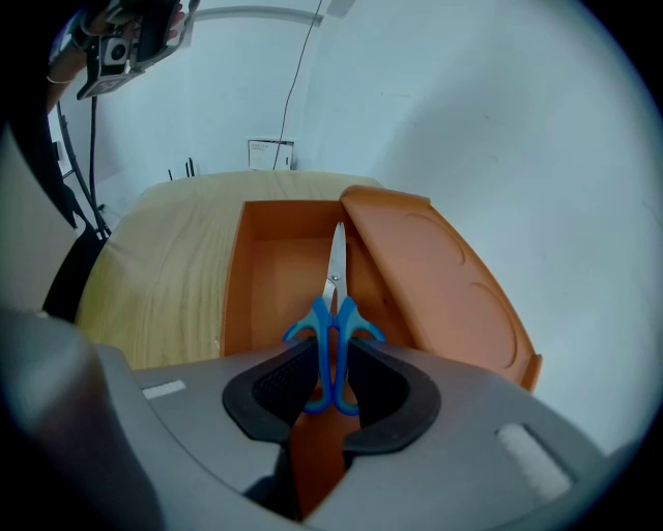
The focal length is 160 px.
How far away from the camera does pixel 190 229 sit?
0.177m

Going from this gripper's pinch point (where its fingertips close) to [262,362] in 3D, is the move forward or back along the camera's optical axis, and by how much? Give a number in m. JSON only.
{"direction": "back", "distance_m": 0.044}

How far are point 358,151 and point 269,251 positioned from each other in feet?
1.561

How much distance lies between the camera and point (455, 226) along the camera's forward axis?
0.782 ft

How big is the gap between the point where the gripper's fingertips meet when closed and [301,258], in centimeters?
9.5

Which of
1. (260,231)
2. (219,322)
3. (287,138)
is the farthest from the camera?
(287,138)

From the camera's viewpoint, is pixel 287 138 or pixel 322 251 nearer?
pixel 322 251

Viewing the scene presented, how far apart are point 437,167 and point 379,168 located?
180 mm

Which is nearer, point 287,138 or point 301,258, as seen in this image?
point 301,258

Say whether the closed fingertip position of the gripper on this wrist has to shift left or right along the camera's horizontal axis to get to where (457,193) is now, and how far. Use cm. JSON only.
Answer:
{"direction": "right", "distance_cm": 22.7}

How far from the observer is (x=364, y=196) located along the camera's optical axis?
16.6 centimetres

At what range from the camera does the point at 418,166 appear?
281mm

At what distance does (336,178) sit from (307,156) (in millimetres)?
698

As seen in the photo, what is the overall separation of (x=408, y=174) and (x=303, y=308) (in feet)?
1.164

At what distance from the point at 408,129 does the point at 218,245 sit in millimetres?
436

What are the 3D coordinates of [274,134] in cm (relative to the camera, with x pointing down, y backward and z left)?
(-79.6, -79.1, 36.0)

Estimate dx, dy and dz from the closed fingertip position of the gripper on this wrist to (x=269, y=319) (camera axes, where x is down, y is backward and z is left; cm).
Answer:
(0.0, -2.7, 4.9)

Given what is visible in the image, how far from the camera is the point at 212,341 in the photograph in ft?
0.358

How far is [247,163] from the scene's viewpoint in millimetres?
899

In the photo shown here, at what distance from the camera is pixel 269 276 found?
0.517 feet

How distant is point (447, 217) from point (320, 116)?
2.667 ft

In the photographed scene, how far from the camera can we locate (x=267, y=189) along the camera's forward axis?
0.275 m

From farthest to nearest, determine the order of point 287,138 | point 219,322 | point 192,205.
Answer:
point 287,138, point 192,205, point 219,322

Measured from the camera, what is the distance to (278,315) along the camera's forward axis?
0.449 ft

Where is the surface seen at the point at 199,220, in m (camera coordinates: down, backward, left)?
(-0.062, -0.191, 0.199)

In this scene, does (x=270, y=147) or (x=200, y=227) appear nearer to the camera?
(x=200, y=227)

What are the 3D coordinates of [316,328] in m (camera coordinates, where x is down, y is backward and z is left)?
(0.044, -0.099, 0.010)
